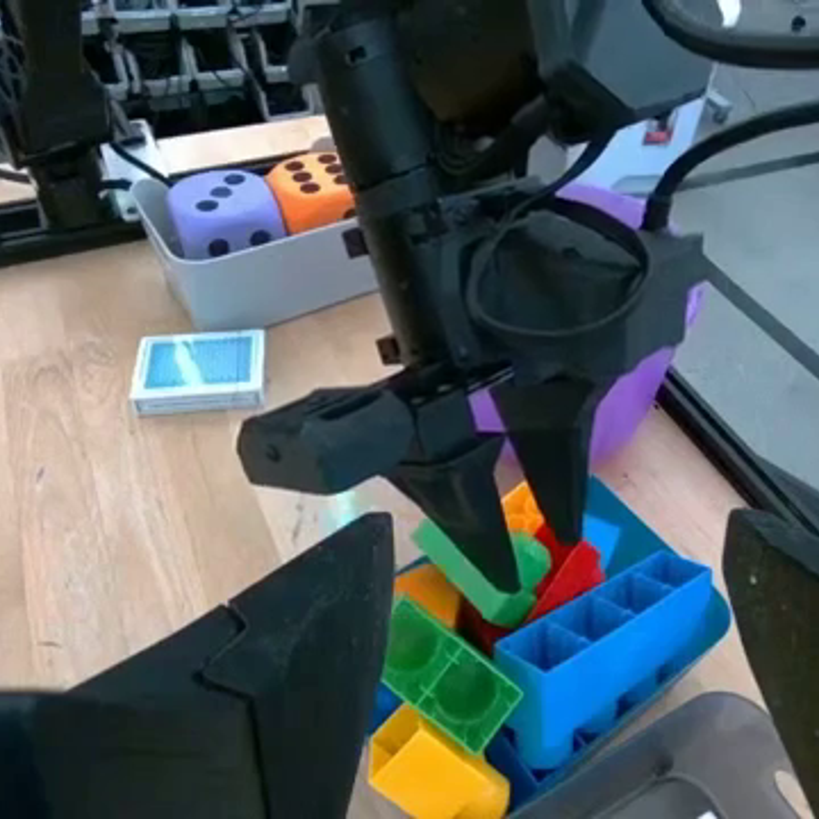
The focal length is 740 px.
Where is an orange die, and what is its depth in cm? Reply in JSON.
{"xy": [308, 178], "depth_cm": 60.6}
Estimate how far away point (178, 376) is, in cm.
53.3
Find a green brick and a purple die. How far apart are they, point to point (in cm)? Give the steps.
Green brick: at (440, 674), depth ≈ 29.9 cm
Purple die: at (221, 201), depth ≈ 57.5 cm
Difference across the image ≈ 33.2 cm
Depth difference = 57.5 - 29.9 = 27.6 cm
Straight-line distance = √(difference across the image² + depth difference²) = √(33.2² + 27.6²) = 43.2 cm
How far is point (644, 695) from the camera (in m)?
0.350
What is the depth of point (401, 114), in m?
0.231
